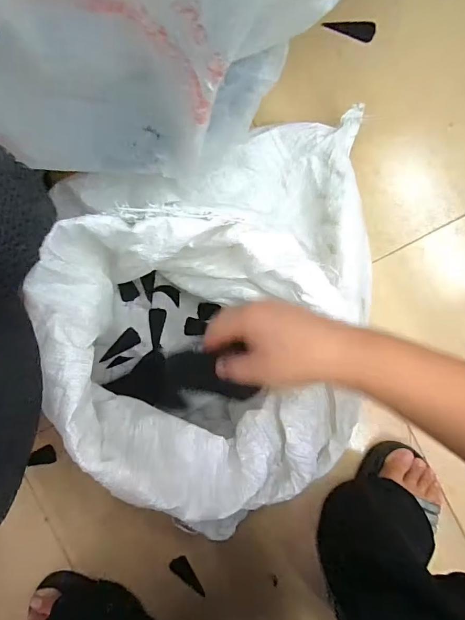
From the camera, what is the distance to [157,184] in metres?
0.497

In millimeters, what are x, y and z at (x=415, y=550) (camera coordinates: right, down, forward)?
(216, 285, 477)

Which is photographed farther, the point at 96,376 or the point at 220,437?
the point at 96,376

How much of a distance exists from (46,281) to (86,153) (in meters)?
0.120

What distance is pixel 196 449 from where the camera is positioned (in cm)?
37.1

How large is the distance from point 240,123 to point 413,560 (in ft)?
1.758

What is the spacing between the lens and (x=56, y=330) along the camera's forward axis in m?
0.311

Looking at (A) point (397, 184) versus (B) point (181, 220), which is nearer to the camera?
(B) point (181, 220)

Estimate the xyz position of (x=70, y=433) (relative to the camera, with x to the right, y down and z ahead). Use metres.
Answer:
(-0.132, 0.100, 0.308)

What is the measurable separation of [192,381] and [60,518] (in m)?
0.258

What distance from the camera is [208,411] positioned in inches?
20.51

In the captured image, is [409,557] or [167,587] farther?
[167,587]

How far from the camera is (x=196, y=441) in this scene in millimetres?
376

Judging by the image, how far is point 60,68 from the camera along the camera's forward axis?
23.5 centimetres

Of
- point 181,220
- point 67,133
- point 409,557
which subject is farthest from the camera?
point 409,557

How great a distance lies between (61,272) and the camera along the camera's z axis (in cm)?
33.0

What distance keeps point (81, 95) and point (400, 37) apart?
0.481 m

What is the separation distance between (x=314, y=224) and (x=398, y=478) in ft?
1.119

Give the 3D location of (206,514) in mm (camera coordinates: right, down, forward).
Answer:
(-25, 189, 359)

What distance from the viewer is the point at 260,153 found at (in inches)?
20.10

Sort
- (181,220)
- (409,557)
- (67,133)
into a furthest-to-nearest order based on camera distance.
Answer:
1. (409,557)
2. (181,220)
3. (67,133)

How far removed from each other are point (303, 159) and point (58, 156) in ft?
1.000

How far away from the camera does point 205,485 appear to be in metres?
0.360
